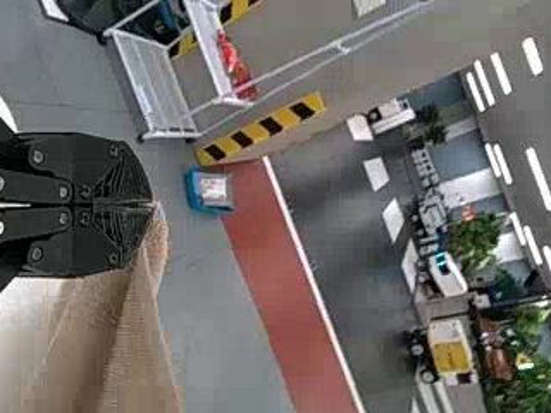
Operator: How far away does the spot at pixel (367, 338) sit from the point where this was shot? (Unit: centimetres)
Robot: About 373.9 centimetres
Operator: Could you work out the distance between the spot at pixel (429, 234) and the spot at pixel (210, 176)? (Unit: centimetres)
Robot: About 785.6 centimetres
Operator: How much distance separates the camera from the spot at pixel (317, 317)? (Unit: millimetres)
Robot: About 2927 millimetres
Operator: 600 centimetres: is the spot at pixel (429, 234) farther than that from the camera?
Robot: Yep
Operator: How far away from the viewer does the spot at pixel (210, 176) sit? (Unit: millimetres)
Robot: About 2035 millimetres
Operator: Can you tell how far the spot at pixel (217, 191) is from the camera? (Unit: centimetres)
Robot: About 204.4 centimetres
